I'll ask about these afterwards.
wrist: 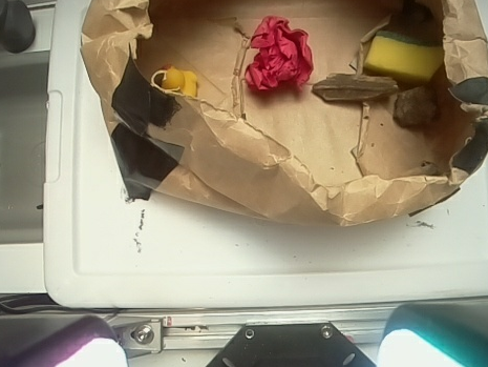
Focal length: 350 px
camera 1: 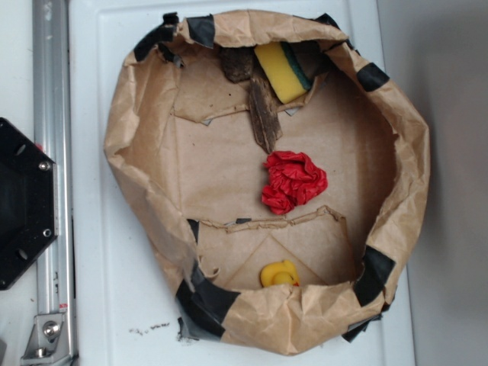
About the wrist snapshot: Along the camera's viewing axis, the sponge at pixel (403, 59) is 0.276 m out.
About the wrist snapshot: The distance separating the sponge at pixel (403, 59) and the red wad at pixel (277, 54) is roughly 0.100 m.
